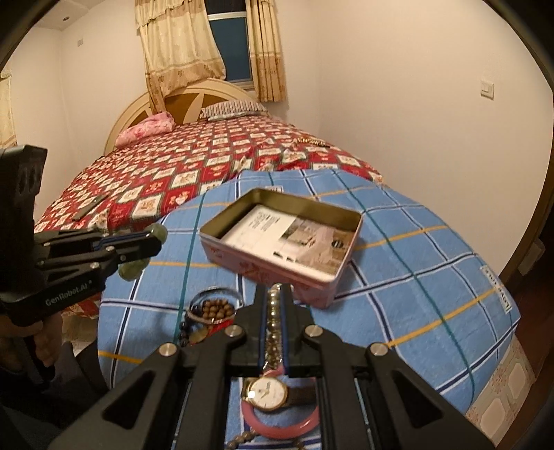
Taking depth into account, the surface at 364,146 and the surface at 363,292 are one hundred seventy-six centimetres apart.
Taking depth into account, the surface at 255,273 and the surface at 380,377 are twenty-two centimetres apart.
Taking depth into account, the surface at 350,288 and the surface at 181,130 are one hundred eighty-three centimetres apart.
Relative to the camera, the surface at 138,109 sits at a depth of one hundred sixty-four centimetres.
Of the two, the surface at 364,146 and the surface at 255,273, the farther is the surface at 364,146.
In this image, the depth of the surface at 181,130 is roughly one hundred fifty-four centimetres.
